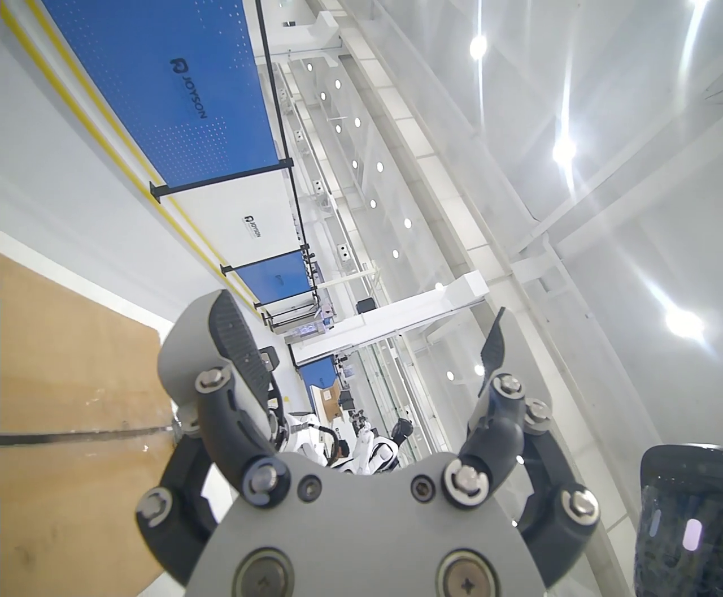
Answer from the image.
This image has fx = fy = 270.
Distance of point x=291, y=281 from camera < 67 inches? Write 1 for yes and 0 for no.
0
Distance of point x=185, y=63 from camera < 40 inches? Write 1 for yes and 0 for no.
0
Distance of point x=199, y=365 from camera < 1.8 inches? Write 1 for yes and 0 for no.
0
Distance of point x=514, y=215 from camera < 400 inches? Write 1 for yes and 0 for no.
1
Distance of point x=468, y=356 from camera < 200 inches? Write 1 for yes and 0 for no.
0
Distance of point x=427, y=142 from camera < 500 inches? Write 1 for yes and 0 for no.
1
